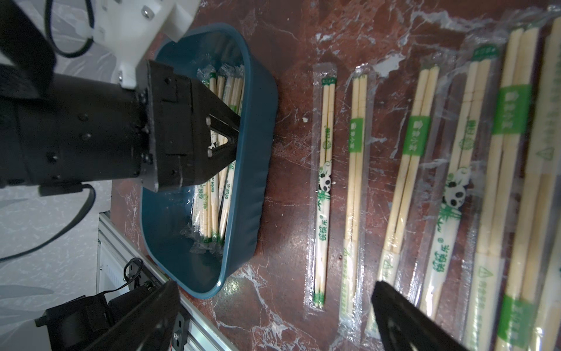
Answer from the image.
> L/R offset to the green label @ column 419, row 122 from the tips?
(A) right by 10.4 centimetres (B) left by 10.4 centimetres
A
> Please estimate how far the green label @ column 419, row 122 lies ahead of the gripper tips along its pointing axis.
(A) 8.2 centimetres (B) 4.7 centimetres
A
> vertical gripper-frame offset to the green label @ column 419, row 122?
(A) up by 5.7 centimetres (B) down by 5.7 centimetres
A
